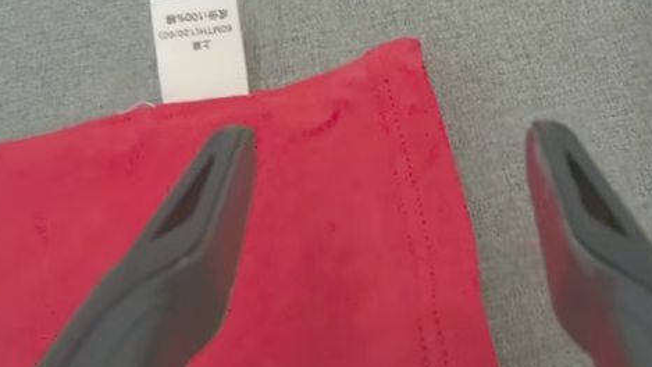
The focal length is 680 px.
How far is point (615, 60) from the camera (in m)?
0.210
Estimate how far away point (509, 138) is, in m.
0.199
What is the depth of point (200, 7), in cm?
19.8
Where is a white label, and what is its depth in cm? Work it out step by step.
Position in the image: (199, 50)
Edge pixels: (156, 51), (242, 41)
Span in pixels = √((242 − 156)² + (51 − 41)²) = 87 px
Physical span ≈ 2.5 cm
Distance from the camera = focal length × physical span / span in pixels = 680 × 2.5 / 87 = 19.5 cm
